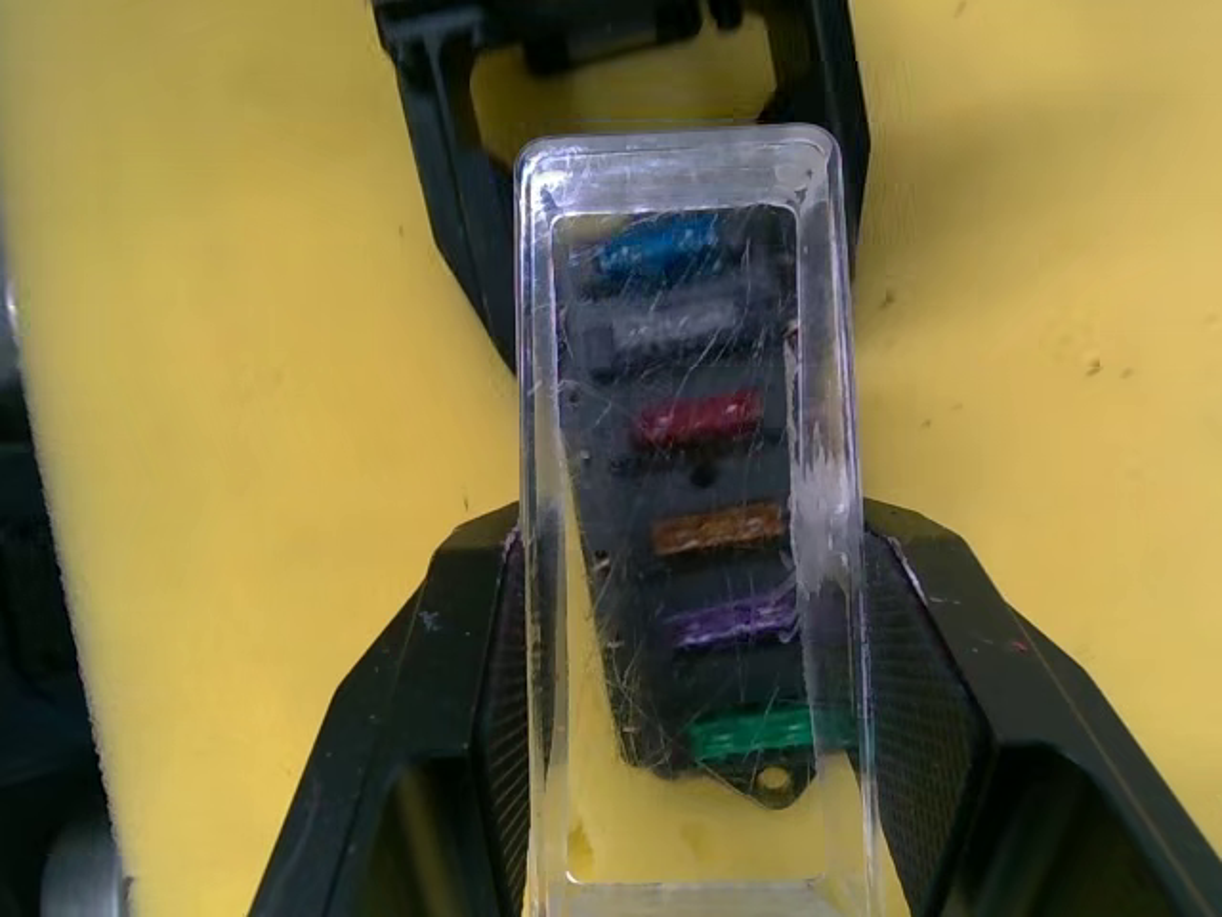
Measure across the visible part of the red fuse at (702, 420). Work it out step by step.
Actual size: about 1.7 cm
Opposite edges: (635, 430), (762, 412)
Size in pixels = sqrt((762 - 635)^2 + (430 - 412)^2) = 128 px
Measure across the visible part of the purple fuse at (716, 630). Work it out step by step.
Actual size: about 1.6 cm
Opposite edges: (672, 641), (795, 612)
Size in pixels = sqrt((795 - 672)^2 + (641 - 612)^2) = 126 px
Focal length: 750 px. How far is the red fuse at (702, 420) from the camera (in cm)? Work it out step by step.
Distance from the camera = focal length * actual size / size in pixels = 750 * 1.7 / 128 = 10.0 cm
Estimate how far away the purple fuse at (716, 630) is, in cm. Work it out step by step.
Distance from the camera = focal length * actual size / size in pixels = 750 * 1.6 / 126 = 9.5 cm
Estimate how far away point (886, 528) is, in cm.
8.3
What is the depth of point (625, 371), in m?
0.098
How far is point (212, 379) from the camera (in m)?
0.155
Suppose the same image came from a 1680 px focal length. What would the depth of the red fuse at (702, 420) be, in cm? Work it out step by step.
Distance from the camera = focal length * actual size / size in pixels = 1680 * 1.7 / 128 = 22.3 cm
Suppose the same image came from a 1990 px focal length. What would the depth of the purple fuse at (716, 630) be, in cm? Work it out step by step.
Distance from the camera = focal length * actual size / size in pixels = 1990 * 1.6 / 126 = 25.3 cm
